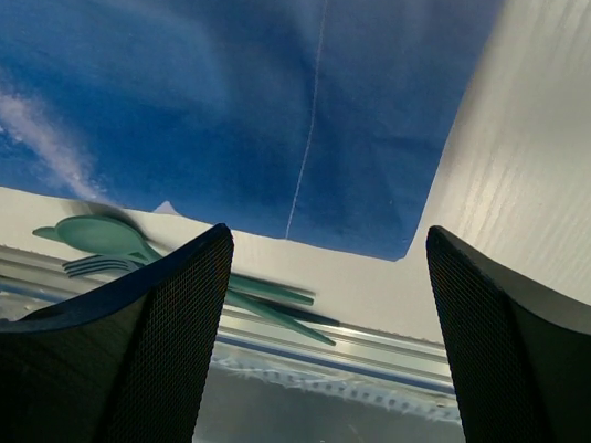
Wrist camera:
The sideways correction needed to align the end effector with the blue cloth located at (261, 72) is 2.1 centimeters left.
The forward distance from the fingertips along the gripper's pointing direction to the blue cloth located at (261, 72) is 3.2 centimeters.
